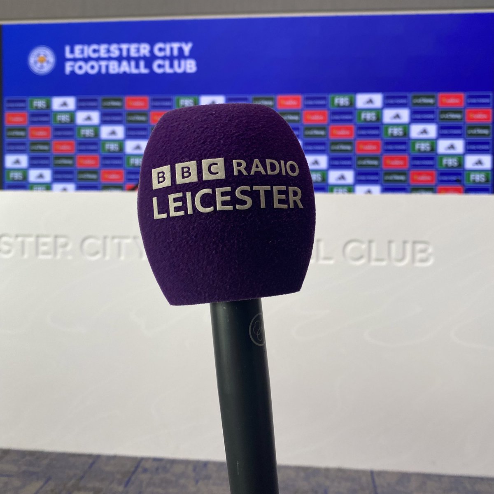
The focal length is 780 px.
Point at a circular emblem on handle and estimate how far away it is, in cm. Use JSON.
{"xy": [257, 330], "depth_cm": 36.7}
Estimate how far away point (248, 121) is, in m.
0.38
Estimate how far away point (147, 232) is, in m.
0.38
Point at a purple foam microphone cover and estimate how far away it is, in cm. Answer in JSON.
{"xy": [226, 204], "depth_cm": 36.2}
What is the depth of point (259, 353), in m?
0.36
